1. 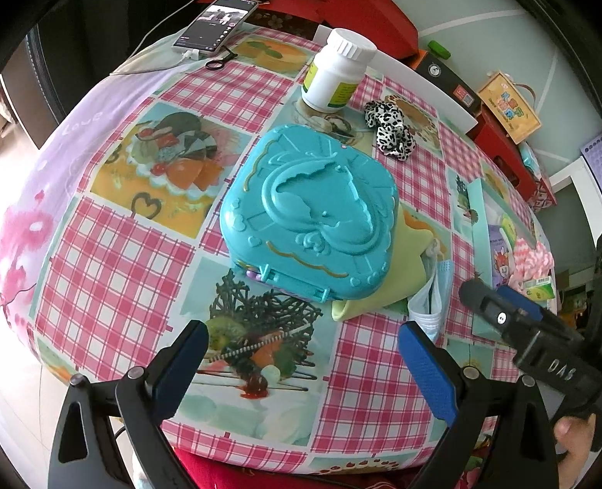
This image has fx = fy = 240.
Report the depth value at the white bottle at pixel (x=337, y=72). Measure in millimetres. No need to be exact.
192 millimetres

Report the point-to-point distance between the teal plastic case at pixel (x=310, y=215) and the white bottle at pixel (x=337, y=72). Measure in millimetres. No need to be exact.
193 millimetres

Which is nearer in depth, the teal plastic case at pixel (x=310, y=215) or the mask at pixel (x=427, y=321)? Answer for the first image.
The teal plastic case

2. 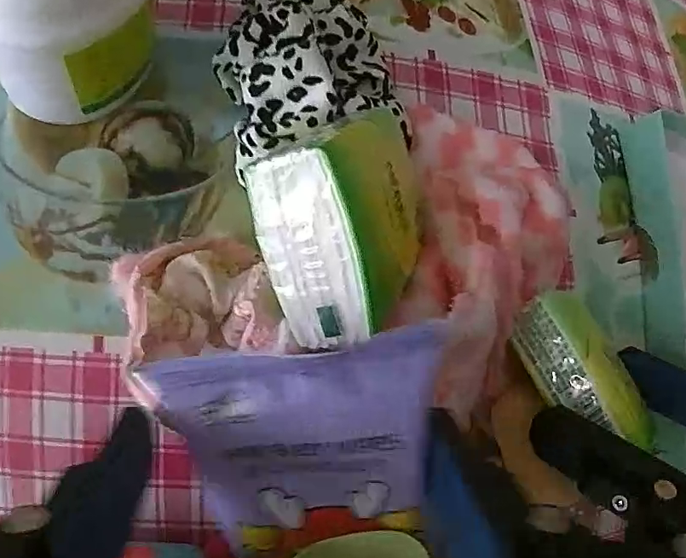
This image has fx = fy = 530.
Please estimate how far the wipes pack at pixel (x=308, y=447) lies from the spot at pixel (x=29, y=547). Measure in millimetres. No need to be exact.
62 millimetres

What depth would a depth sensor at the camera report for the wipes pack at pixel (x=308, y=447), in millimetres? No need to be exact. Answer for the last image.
110 millimetres

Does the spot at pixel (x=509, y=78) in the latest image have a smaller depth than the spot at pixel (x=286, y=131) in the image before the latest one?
No

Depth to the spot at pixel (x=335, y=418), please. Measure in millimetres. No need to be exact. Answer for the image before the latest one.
140 millimetres

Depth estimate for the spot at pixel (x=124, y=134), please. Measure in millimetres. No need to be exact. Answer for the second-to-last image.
158 millimetres

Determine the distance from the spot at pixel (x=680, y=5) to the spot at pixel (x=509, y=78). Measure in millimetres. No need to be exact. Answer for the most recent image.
223 millimetres

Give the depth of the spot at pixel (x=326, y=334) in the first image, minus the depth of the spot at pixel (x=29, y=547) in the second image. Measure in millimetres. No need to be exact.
104 millimetres

